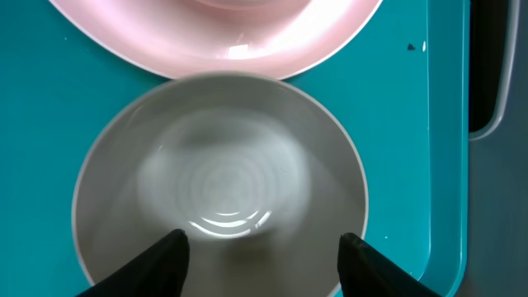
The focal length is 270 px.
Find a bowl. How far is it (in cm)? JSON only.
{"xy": [223, 161], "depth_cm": 15.3}
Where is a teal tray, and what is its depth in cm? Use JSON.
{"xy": [391, 89], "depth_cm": 16.9}
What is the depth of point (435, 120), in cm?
17.6
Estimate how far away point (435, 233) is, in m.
0.189
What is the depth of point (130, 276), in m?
0.061
